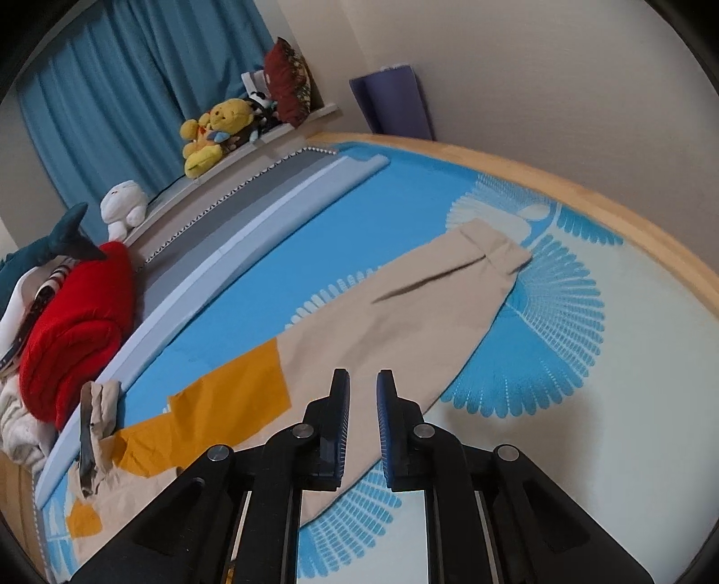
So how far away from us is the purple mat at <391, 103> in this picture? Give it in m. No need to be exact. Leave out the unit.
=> 0.74
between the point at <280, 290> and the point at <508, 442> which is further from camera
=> point at <280, 290>
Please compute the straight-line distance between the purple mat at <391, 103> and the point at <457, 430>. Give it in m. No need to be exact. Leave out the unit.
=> 0.93
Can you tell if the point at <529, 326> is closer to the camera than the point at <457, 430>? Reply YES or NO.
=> NO
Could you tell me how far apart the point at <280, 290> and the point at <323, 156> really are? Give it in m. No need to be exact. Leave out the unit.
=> 0.61
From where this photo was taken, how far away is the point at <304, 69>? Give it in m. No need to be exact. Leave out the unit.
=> 0.75
